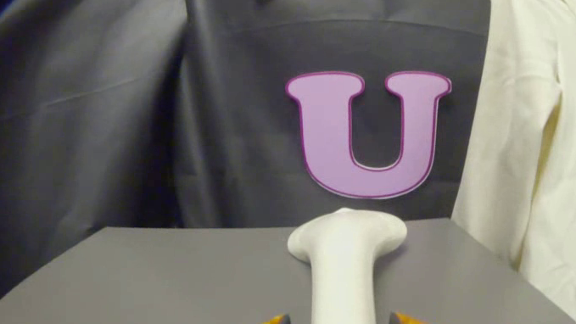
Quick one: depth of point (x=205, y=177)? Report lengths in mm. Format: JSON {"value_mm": 526}
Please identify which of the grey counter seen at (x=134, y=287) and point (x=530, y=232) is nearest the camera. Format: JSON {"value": "point (x=530, y=232)"}
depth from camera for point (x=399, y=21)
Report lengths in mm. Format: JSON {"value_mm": 470}
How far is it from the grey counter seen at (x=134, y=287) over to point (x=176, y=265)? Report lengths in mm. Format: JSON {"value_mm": 61}
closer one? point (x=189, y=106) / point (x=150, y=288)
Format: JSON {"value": "point (x=150, y=288)"}
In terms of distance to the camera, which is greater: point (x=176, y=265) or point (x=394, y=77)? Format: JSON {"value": "point (x=394, y=77)"}
